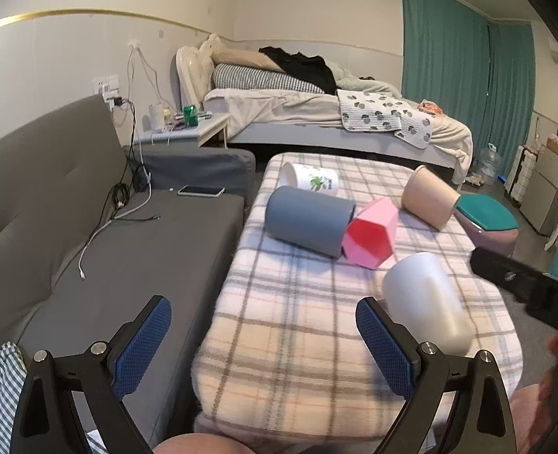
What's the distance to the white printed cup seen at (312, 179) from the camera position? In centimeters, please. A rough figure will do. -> 35 cm
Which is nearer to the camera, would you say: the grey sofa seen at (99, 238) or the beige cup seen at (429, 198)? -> the beige cup
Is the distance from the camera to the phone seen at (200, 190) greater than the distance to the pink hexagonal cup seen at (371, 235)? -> yep
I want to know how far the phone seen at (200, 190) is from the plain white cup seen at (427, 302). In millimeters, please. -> 801 mm
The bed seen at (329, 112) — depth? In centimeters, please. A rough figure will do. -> 135 cm
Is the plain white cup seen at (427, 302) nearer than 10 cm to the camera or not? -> nope
